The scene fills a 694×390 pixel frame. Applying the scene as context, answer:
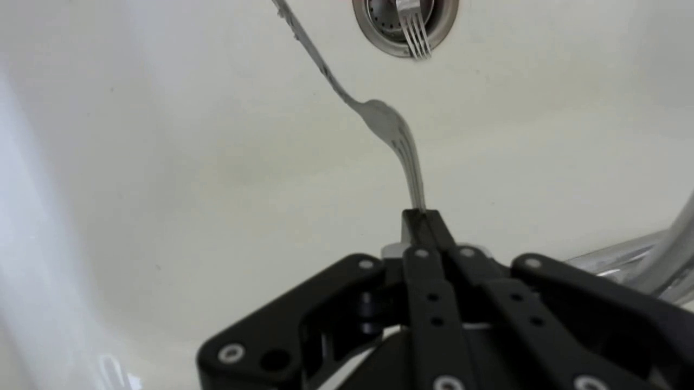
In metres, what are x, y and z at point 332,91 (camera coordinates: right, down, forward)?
(-0.017, -0.107, 0.400)

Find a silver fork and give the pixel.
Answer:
(384, 122)

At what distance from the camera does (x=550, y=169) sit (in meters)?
0.469

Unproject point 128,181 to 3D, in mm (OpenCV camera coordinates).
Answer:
(-205, -15, 370)

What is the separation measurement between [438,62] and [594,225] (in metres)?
0.275

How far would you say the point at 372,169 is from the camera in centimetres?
42.3

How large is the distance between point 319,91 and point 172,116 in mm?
140

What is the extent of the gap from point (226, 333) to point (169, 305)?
1.156ft

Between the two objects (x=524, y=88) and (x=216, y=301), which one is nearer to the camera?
(x=216, y=301)

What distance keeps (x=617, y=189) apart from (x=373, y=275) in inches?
18.95

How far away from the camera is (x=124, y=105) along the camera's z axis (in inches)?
13.95

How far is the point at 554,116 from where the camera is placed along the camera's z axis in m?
0.460

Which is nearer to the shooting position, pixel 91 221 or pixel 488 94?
pixel 91 221

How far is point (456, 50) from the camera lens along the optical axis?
422 millimetres

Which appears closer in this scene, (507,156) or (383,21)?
(383,21)

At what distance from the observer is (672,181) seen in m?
0.480

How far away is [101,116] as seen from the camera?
0.352 metres

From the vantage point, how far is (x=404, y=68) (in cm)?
41.5
